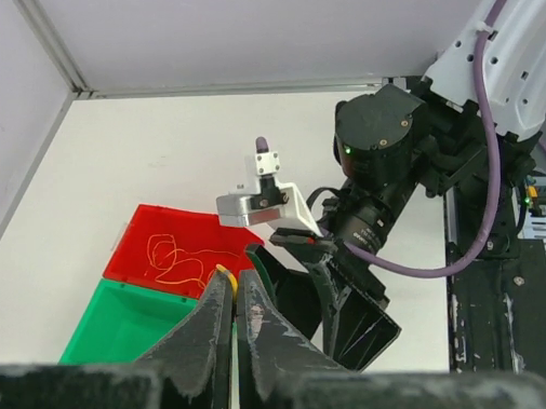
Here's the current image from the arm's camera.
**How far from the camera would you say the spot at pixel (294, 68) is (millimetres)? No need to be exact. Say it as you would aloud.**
nine hundred five millimetres

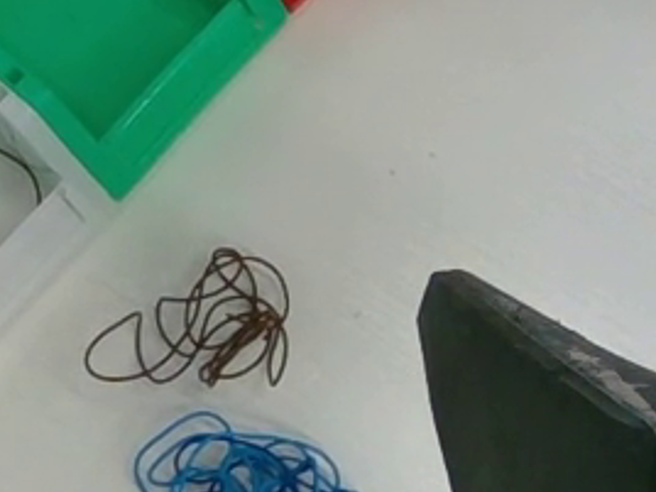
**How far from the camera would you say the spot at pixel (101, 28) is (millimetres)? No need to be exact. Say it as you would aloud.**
five hundred twelve millimetres

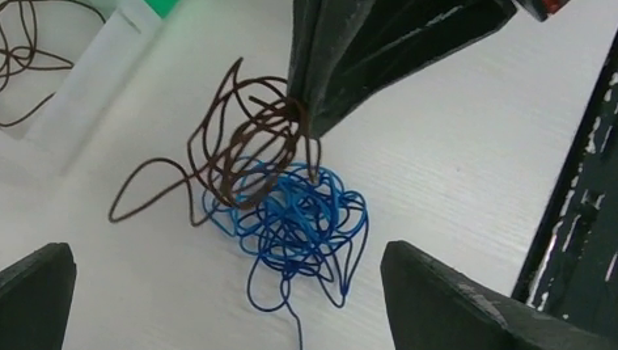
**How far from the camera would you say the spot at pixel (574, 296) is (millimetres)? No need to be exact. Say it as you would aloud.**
three hundred sixty-four millimetres

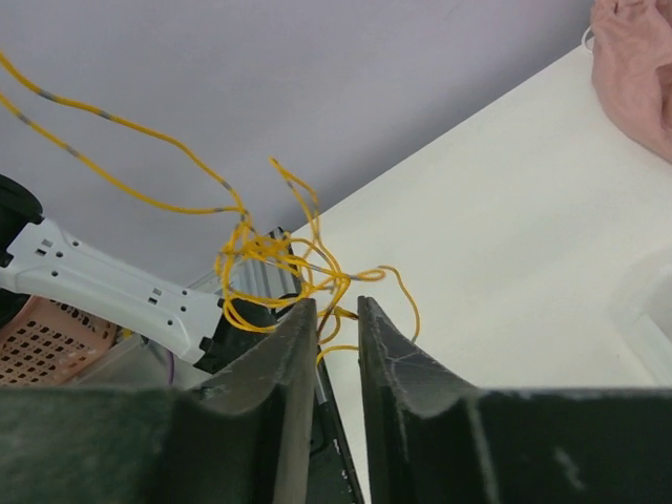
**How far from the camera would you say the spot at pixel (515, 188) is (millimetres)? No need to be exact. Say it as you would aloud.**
five hundred seventy-three millimetres

